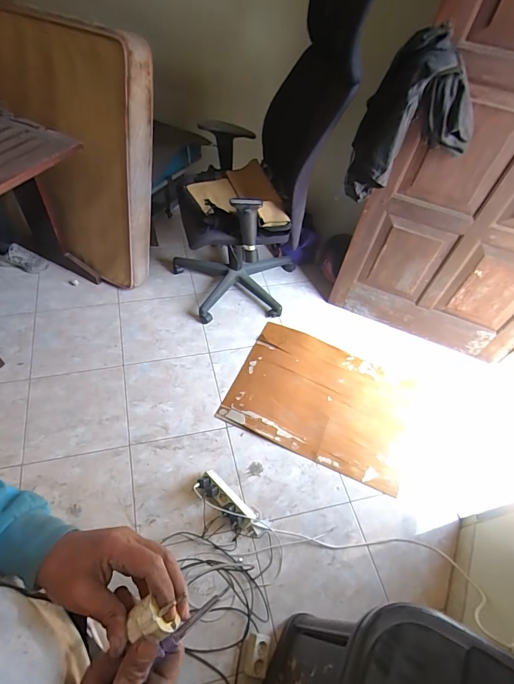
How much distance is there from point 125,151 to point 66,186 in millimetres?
376

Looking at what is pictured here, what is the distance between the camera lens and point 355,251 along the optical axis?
5.957 ft

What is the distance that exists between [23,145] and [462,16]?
148.8 cm

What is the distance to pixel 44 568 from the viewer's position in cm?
29.5

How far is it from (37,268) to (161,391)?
1.038 m

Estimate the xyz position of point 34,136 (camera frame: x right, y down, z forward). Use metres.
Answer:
(-0.846, -0.766, 1.410)

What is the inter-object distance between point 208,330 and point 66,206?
904 millimetres

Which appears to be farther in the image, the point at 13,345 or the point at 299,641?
the point at 13,345

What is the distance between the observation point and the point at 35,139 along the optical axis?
1.400 meters

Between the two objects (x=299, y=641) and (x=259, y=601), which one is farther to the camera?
(x=259, y=601)

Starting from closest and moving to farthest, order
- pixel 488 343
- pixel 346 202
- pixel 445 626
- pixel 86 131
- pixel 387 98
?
pixel 445 626
pixel 387 98
pixel 86 131
pixel 488 343
pixel 346 202

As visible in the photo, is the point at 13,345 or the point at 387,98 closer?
the point at 387,98

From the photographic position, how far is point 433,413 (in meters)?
1.893

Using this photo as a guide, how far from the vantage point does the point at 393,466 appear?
146.6 cm

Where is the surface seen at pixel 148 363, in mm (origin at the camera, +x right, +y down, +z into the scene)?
(-515, 110, 1687)

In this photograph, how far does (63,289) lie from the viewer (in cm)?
189.9

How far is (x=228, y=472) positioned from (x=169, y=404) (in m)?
0.394

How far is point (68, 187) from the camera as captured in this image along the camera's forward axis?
5.657 ft

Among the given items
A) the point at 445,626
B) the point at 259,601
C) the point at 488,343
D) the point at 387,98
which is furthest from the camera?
the point at 488,343

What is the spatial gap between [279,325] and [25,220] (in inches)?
56.20

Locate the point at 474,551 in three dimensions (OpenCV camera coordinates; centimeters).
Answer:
(75.8, 74.1, 124.4)

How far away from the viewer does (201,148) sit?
207.4 centimetres

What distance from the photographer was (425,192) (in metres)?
1.500
